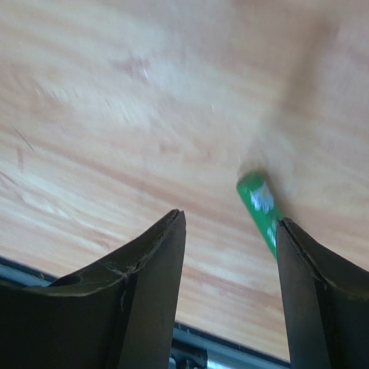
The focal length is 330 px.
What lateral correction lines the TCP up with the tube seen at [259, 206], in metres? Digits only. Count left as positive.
-0.019
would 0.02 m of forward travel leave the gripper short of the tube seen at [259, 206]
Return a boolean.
true
